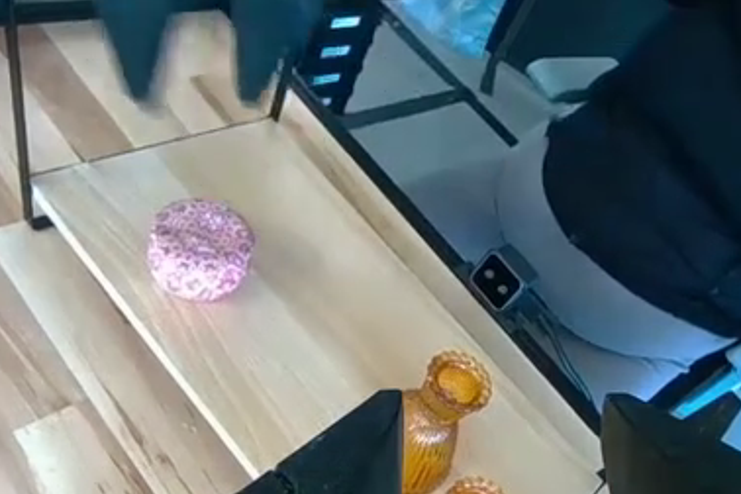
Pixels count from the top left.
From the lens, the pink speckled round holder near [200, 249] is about 39 cm away.
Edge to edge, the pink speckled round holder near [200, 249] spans 6 cm.
